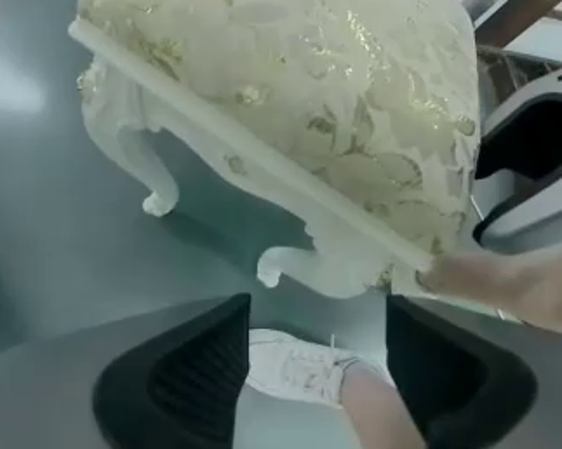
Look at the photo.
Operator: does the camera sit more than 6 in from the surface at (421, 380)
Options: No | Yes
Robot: No
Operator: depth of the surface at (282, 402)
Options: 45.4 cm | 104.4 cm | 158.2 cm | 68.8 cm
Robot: 45.4 cm
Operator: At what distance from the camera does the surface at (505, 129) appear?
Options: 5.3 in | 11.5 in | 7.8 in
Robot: 5.3 in
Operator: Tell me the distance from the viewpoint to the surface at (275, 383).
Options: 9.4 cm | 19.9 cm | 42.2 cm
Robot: 42.2 cm
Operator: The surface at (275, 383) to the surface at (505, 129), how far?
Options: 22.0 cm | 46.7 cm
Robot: 46.7 cm
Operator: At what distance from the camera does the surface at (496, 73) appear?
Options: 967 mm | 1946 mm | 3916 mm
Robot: 967 mm
